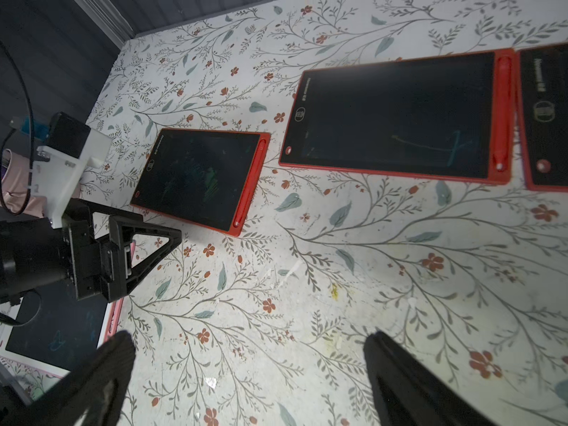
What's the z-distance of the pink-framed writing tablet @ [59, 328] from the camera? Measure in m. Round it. 0.34
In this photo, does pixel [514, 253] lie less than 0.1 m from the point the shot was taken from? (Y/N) N
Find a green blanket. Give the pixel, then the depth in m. no green blanket visible
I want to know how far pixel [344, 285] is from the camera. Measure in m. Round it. 0.25
